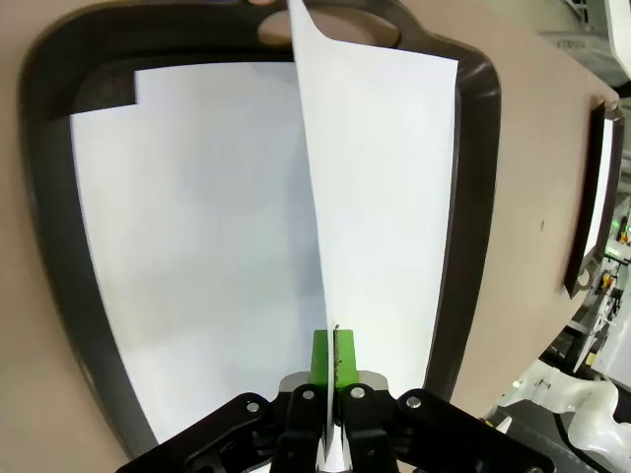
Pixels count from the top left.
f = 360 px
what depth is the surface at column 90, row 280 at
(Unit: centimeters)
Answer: 13
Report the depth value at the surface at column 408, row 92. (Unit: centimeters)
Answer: 20
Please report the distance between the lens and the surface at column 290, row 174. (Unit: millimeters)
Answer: 180
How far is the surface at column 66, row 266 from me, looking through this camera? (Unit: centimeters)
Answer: 12
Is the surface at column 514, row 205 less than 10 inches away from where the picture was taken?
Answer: nope
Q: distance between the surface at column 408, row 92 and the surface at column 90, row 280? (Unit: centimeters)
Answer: 20
